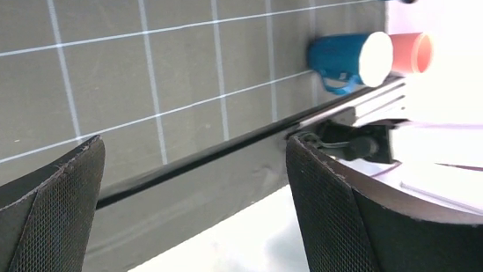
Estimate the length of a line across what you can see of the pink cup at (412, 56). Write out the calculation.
True size ≈ 7.1 cm
Endpoints: (411, 34), (413, 72)
Apparent size = √((413 − 411)² + (72 − 34)²) = 38 px
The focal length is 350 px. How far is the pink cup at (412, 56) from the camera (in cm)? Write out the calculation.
Distance = focal length × true size / apparent size = 350 × 7.1 / 38 = 65.4 cm
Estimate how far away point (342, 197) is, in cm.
8.9
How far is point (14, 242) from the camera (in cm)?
7.3
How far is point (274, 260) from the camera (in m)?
0.634
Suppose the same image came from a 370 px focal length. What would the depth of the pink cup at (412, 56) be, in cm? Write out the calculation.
Distance = focal length × true size / apparent size = 370 × 7.1 / 38 = 69.1 cm
